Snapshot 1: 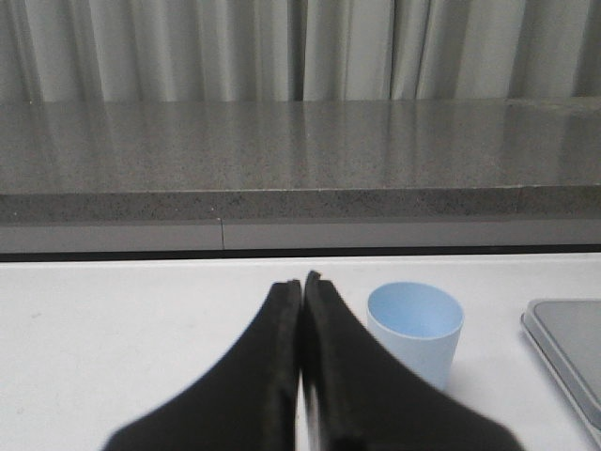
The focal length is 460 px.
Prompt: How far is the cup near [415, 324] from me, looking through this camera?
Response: 16.1 in

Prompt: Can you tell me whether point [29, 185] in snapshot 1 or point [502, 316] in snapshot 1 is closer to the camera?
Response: point [502, 316] in snapshot 1

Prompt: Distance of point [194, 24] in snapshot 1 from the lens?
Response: 44.0 in

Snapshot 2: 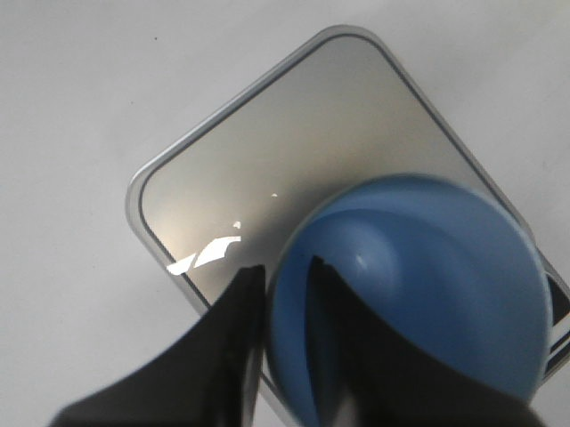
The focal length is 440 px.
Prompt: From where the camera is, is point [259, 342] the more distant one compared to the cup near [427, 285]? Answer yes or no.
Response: no

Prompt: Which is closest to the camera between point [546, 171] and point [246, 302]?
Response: point [246, 302]

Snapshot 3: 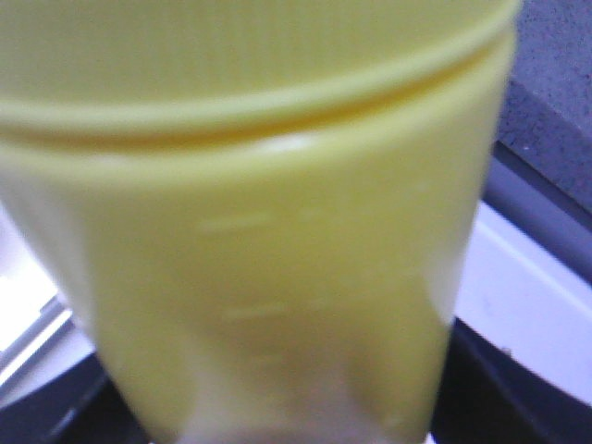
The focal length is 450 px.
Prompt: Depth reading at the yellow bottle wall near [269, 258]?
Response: 2.0 in

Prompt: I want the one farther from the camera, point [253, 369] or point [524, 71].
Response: point [524, 71]

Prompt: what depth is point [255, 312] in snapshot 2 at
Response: 3.9 in

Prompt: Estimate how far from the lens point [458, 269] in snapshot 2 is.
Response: 6.6 in

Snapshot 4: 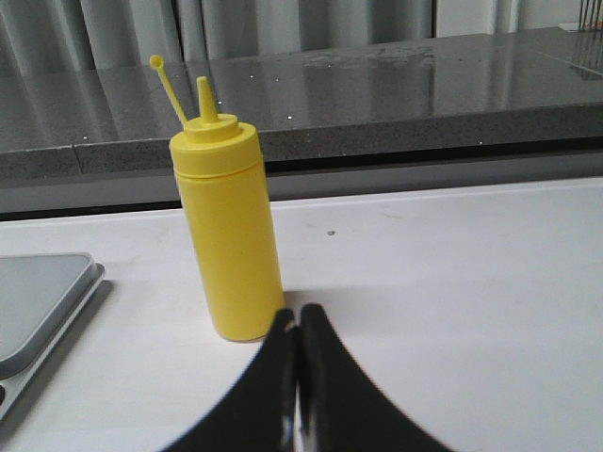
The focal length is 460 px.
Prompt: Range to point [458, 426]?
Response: 11.4 in

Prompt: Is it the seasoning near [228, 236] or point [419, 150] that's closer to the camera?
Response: the seasoning near [228, 236]

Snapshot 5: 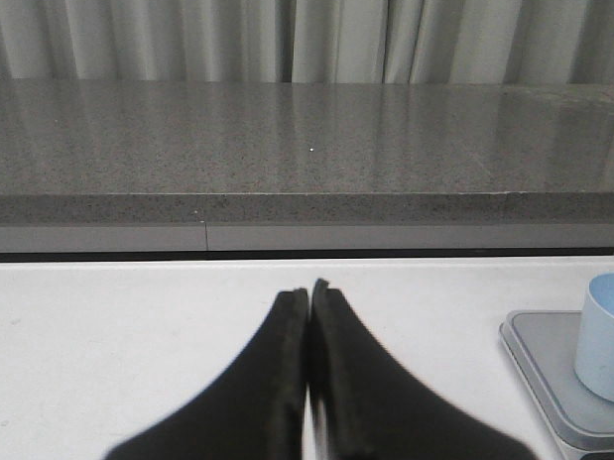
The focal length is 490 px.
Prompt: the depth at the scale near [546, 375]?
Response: 16.3 in

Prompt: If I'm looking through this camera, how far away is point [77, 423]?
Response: 16.2 in

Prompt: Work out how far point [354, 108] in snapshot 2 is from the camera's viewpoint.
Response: 7.9 in

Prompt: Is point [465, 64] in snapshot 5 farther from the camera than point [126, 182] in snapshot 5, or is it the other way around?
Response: point [465, 64] in snapshot 5

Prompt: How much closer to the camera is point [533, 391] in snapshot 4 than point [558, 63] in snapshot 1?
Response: 33.4 in

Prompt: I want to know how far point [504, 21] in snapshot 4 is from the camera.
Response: 41.1 in

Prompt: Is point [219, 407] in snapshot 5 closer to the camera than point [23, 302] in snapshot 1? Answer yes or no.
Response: yes

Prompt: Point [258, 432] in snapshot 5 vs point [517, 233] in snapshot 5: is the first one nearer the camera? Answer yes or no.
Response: yes

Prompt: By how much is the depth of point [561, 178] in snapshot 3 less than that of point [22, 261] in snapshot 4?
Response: 5.9 in

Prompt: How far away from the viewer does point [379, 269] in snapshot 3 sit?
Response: 2.9 in

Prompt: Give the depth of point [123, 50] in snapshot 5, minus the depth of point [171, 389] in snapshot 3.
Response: 41.6 in

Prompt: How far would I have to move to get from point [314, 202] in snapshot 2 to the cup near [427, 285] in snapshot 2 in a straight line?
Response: 2.3 in

